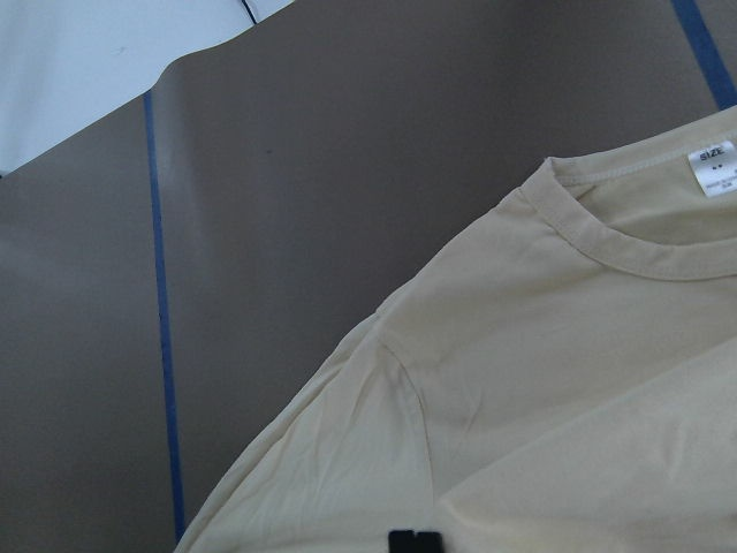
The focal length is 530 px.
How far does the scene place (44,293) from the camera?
1.644 feet

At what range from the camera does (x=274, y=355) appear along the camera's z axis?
1.211ft

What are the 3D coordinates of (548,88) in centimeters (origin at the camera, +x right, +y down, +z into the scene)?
(10.5, -11.0, 31.3)

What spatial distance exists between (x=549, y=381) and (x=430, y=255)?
0.102m

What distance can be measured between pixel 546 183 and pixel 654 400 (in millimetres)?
123

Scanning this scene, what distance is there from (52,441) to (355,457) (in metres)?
0.299

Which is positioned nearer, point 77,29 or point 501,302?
point 501,302

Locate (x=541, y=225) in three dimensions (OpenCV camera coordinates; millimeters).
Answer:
(93, -27, 290)

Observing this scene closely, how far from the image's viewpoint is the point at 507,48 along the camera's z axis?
0.329 metres

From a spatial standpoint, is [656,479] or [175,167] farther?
[175,167]

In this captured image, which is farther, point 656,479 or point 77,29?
point 77,29

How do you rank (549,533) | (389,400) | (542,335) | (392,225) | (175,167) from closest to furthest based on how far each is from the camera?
(549,533), (542,335), (389,400), (392,225), (175,167)

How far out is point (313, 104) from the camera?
392 mm

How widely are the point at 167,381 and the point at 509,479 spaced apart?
0.930 ft

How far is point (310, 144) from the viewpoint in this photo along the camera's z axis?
0.387 meters

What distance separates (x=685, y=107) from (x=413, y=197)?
15.6cm

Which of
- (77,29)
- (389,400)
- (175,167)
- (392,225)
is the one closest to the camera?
(389,400)

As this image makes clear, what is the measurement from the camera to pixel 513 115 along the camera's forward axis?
12.62 inches

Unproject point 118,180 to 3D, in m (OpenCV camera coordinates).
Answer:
(-0.227, -0.085, 0.480)

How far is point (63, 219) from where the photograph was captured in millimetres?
507

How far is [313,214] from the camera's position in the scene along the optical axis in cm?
37.5

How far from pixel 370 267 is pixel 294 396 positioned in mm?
100

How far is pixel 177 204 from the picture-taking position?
0.439m
